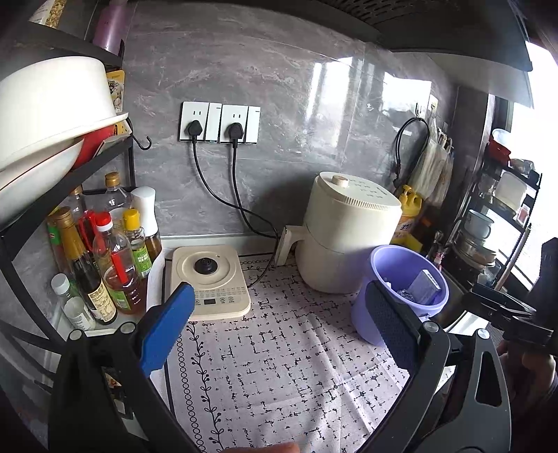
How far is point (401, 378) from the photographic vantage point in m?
0.303

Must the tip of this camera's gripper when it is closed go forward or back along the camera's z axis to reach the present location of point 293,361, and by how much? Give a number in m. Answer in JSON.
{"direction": "forward", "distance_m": 0.212}

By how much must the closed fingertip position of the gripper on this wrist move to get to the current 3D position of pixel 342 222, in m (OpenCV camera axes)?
(0.126, -0.038, 0.280)

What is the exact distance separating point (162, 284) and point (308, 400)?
0.399m

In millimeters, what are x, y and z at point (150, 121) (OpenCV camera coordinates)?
(-274, -219, 362)

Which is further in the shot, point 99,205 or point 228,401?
point 99,205

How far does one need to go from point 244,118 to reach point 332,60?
27.8 cm

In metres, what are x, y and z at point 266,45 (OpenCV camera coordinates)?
(-0.027, -0.396, 0.356)

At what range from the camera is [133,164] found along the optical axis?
0.378 m

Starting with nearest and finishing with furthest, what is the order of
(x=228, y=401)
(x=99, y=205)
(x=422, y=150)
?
1. (x=228, y=401)
2. (x=99, y=205)
3. (x=422, y=150)

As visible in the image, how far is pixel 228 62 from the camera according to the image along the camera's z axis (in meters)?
0.355

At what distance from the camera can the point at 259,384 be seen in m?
0.291

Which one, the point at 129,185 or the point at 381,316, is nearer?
the point at 381,316

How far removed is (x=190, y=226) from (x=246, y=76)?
1.292 feet

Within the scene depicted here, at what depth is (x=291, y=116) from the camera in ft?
1.537

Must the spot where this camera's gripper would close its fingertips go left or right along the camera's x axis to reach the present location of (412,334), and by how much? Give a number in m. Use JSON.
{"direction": "right", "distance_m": 0.055}

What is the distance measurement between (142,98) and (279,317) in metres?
0.556

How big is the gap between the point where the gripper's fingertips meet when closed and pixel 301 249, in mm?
409

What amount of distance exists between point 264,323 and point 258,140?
1.336 feet

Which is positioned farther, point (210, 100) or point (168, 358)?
point (210, 100)

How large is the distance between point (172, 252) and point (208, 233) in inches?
4.50

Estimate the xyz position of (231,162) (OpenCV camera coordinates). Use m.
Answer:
(-0.110, -0.144, 0.481)

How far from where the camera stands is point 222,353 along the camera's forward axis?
332mm

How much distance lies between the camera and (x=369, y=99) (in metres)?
0.502

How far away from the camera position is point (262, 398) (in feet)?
0.881

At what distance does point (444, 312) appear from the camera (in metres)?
0.609

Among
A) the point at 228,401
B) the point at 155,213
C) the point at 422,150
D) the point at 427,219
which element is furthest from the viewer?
the point at 427,219
